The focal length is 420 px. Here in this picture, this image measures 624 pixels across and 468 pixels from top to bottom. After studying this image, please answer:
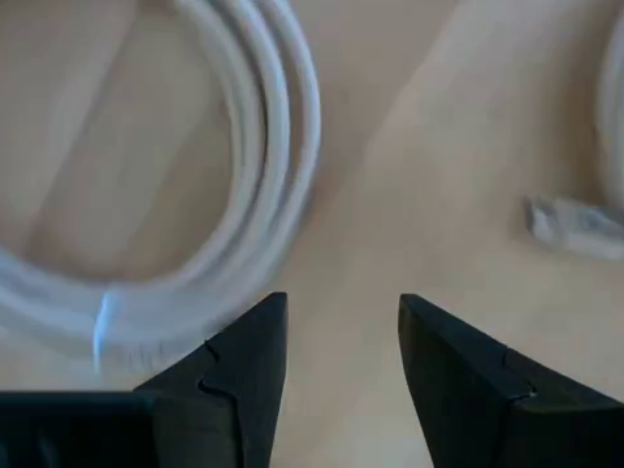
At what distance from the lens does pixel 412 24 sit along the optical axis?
0.445 feet

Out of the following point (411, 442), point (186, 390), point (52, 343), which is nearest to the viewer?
point (186, 390)

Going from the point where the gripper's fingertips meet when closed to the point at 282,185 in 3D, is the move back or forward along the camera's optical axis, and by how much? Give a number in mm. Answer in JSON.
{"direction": "forward", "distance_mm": 34}

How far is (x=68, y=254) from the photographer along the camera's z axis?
0.14m

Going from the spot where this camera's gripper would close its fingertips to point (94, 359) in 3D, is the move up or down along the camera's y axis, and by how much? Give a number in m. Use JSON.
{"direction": "down", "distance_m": 0.026}

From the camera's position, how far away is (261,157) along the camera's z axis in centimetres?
14.1

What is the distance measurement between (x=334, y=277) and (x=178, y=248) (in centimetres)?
5.7

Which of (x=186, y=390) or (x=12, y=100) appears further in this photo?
(x=12, y=100)

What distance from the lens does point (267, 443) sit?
0.271 feet

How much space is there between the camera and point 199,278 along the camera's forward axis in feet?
0.49

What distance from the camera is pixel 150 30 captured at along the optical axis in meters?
0.13

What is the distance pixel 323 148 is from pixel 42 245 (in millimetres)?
100

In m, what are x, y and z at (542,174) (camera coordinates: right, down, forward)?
(0.084, -0.022, 0.154)

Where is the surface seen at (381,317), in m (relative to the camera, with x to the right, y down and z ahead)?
(0.027, 0.032, 0.163)

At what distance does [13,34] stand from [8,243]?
0.214 ft

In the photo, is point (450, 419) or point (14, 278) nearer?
point (450, 419)

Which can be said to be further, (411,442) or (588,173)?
(411,442)

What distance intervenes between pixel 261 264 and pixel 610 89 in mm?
129

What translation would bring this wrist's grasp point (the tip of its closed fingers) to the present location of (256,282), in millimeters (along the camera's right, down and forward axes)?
(-28, -3, 42)

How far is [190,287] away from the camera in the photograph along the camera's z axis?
0.15m

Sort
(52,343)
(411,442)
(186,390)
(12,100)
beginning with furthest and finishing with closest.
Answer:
(411,442), (52,343), (12,100), (186,390)

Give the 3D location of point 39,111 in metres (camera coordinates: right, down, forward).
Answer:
(-0.084, -0.038, 0.128)

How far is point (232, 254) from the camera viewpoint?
0.15m

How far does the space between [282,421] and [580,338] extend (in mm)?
129

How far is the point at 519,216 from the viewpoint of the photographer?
0.16 metres

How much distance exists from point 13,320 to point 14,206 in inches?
1.62

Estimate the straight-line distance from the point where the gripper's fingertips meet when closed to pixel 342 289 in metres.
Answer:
0.05
